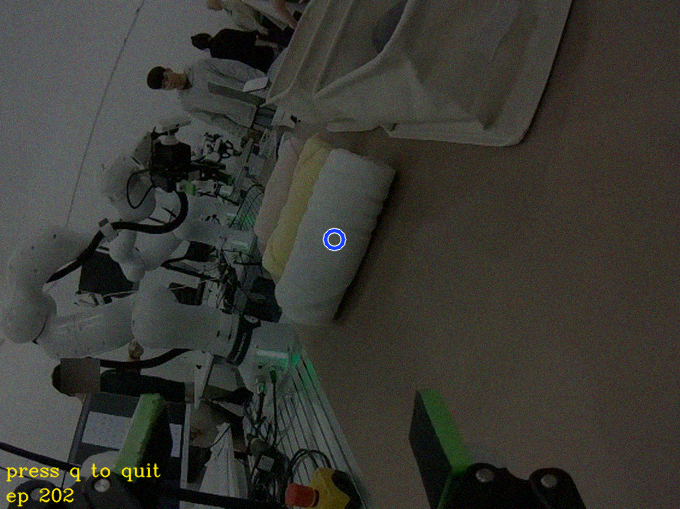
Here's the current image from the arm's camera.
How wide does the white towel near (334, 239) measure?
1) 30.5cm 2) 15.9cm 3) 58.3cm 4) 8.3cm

4)

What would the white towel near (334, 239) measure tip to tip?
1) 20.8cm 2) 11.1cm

1)

